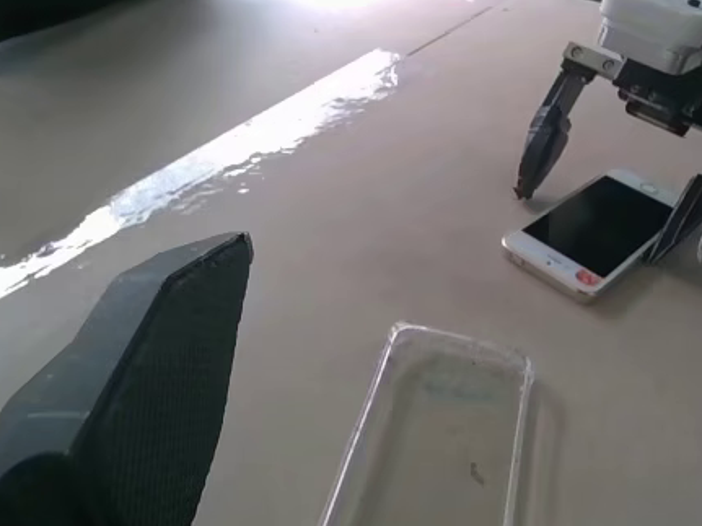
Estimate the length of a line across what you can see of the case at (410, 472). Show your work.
True size: about 5.6 cm
Edges: (341, 463), (518, 486)
Size in pixels = sqrt((518 - 341)^2 + (486 - 463)^2) = 178 px
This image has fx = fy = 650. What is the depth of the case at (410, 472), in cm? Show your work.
Depth = focal length * true size / size in pixels = 650 * 5.6 / 178 = 20.4 cm
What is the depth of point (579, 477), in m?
0.205
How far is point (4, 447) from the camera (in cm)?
5.4
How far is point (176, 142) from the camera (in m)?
0.344
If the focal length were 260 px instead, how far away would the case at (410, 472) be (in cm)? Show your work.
Depth = focal length * true size / size in pixels = 260 * 5.6 / 178 = 8.2 cm
